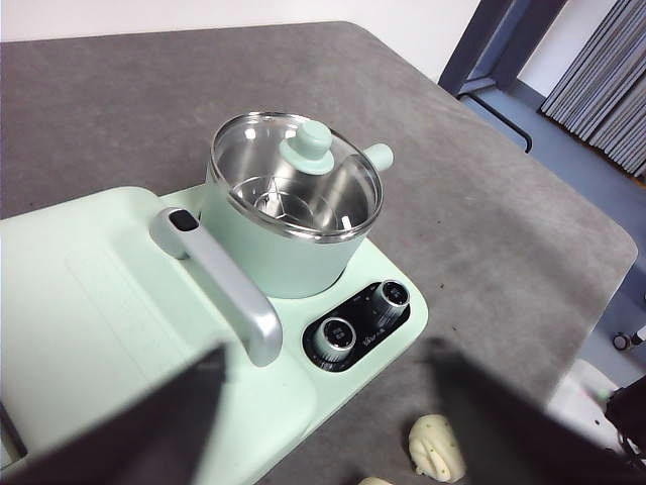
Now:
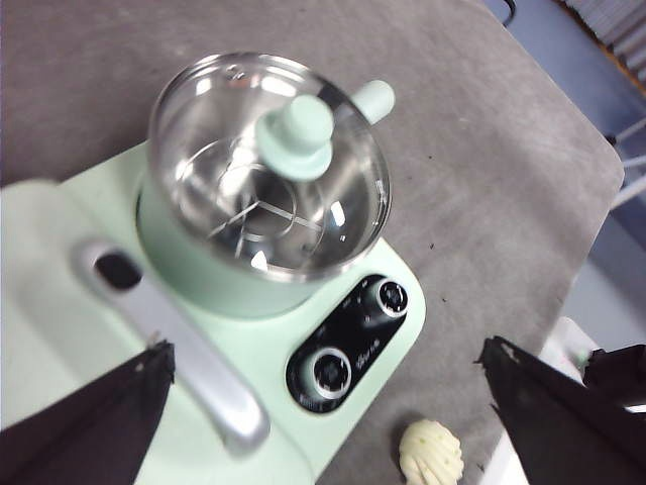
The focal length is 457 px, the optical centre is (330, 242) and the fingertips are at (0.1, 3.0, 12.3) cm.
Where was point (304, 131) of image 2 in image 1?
[313, 138]
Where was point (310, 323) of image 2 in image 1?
[325, 307]
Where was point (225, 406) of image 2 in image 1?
[251, 309]
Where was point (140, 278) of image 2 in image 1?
[197, 226]
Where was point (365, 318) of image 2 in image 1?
[373, 313]
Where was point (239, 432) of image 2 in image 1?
[260, 330]
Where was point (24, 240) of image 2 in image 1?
[122, 215]
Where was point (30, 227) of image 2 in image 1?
[127, 208]
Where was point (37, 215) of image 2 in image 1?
[132, 202]
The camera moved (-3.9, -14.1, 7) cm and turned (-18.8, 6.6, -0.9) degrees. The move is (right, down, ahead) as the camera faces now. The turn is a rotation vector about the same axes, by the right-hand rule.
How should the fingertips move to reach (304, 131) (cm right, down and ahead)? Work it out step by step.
Match in image 1: (313, 138)
Lens distortion: small
Without the rotation = (313, 138) rotated by (18.8, -6.6, 0.9) degrees = (256, -43)
Shift in y = -43 - 131 = -174 px
Pixels from centre = -43 - 242 = -285 px
Depth = (focal length · move down - pixels from centre · move ahead) / shift = (457 · (-14.1) - (-285) · 7) / (-174) = (-6443.7 - (-1995)) / (-174) = -4448.7 / (-174) = 25.6 cm
Right of the camera = (x - centre x) · depth / focal length = (304 - 330) · 25.6 / 457 = -1.5 cm
Down from the camera = (y - centre y) · depth / focal length = (131 - 242) · 25.6 / 457 = -6.2 cm
From the fingertips = (right, down, depth) - fingertips = (-1.5, -6.2, 25.6) - (0.1, 3.0, 12.3) = (-1.6, -9.2, 13.3) cm
Is that point where the fingertips would close? no
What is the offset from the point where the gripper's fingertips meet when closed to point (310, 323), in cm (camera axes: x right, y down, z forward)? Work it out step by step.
Match in image 1: (325, 307)
Lens distortion: small
Without the rotation = (325, 307) rotated by (18.8, -6.6, 0.9) degrees = (271, 155)
Shift in y = 155 - 323 = -168 px
Pixels from centre = 155 - 242 = -87 px
Depth = (focal length · move down - pixels from centre · move ahead) / shift = (457 · (-14.1) - (-87) · 7) / (-168) = (-6443.7 - (-609)) / (-168) = -5834.7 / (-168) = 34.7 cm
Right of the camera = (x - centre x) · depth / focal length = (310 - 330) · 34.7 / 457 = -1.5 cm
Down from the camera = (y - centre y) · depth / focal length = (323 - 242) · 34.7 / 457 = 6.2 cm
From the fingertips = (right, down, depth) - fingertips = (-1.5, 6.2, 34.7) - (0.1, 3.0, 12.3) = (-1.6, 3.2, 22.4) cm
Is that point where the fingertips would close? no
